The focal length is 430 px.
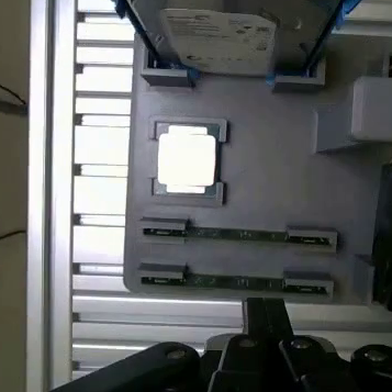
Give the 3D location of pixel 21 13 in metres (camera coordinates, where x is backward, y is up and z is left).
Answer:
(-1.200, 0.497, 0.474)

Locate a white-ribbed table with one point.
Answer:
[99,173]

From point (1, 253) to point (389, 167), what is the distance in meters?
1.198

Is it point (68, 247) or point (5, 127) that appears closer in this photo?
point (68, 247)

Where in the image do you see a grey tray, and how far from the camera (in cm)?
[251, 185], 32.8 cm

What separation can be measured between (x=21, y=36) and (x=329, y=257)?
1.156m

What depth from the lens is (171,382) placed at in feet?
0.322

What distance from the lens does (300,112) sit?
0.322 meters

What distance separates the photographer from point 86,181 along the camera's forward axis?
1.152ft

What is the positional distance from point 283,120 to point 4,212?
3.595 ft

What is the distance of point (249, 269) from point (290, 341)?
218 mm

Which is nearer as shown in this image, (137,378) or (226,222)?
(137,378)

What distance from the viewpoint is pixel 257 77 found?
0.323 m

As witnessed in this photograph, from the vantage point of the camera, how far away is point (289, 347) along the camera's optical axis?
0.111 meters

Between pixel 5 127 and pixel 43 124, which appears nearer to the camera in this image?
pixel 43 124

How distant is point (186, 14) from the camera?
0.693 ft

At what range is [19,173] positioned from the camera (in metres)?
1.226

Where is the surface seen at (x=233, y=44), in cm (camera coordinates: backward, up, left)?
(-24.9, 8.8, -2.2)

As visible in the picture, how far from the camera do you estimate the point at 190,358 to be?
103 millimetres
